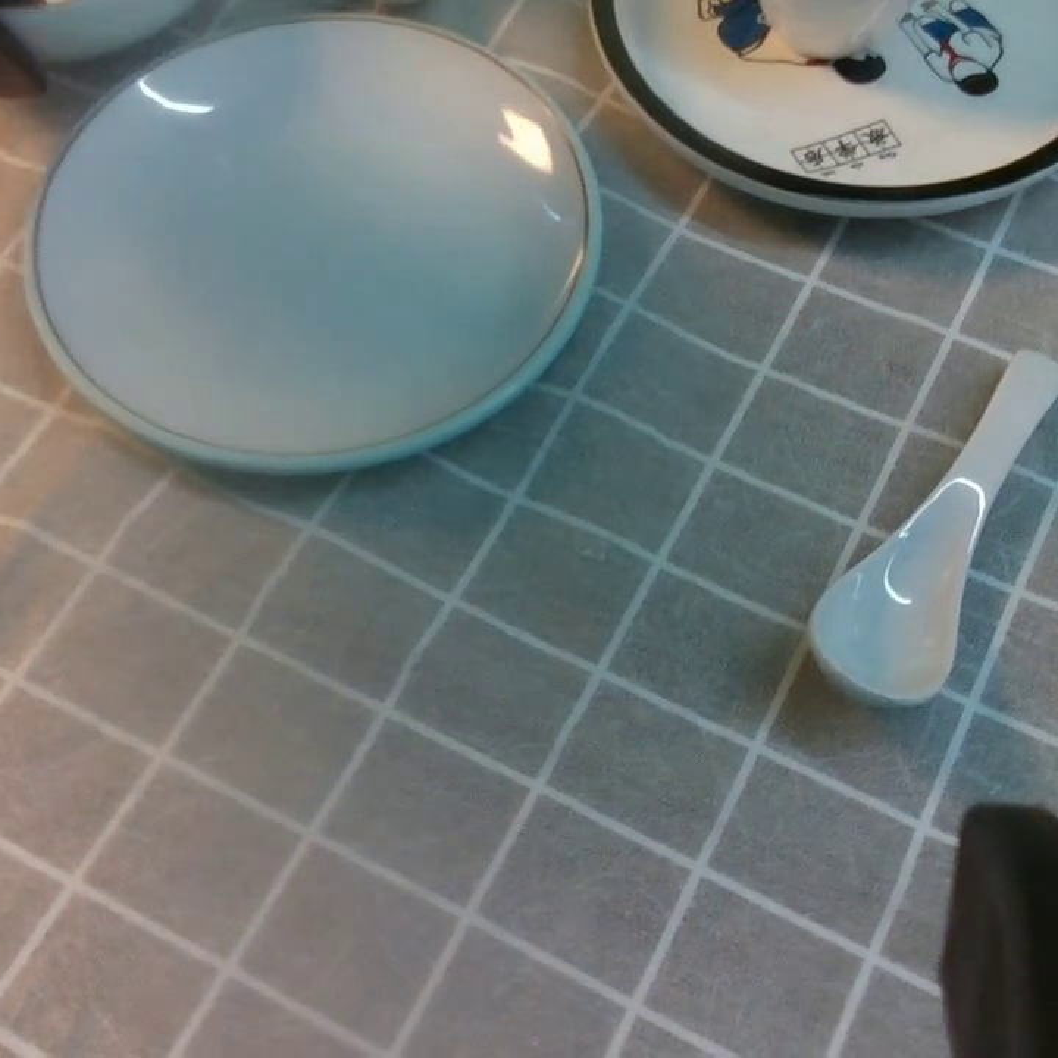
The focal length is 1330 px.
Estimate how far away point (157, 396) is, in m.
0.400
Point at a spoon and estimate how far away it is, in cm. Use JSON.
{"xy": [880, 629], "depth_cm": 36.1}
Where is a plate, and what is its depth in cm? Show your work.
Location: (319, 222)
Endpoints: (29, 302), (596, 189)
Apparent size = √((596 - 29)² + (302 - 189)²) = 578 px
True size ≈ 17.9 cm
Depth = focal length × true size / apparent size = 1330 × 17.9 / 578 = 41.2 cm
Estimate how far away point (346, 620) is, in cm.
38.4
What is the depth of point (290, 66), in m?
0.461
